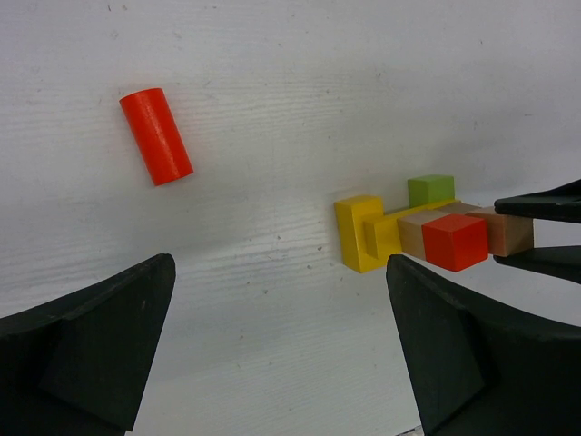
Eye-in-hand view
Q: Which way would a fan aimed from the green block seen at (432,188) at the red cylinder seen at (146,108) push the air, right or left as seen by the camera?
A: Left.
Q: Between the red block seen at (455,238) and the red cylinder seen at (146,108), which has the larger pixel column number, counting from the image's left edge: the red cylinder seen at (146,108) or the red block seen at (455,238)?
A: The red block.
Q: To move the view from the yellow block seen at (358,208) over to the red block seen at (455,238), should the camera pan right or left?
A: Right.
